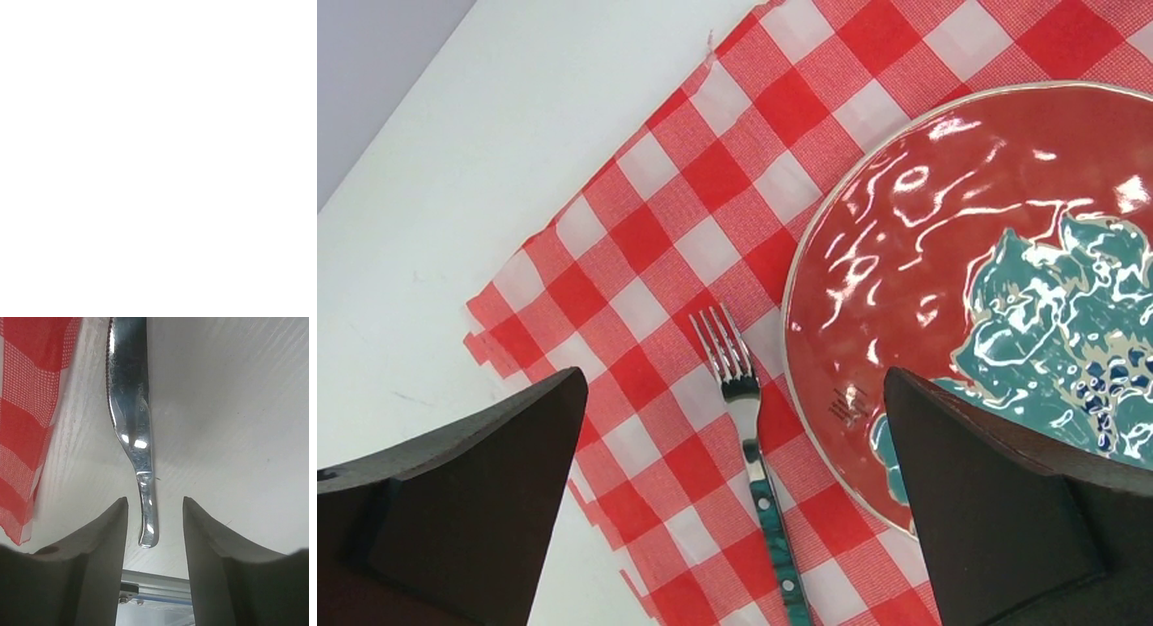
* **TCP to the fork at (747,456) along tool axis:** 4 centimeters.
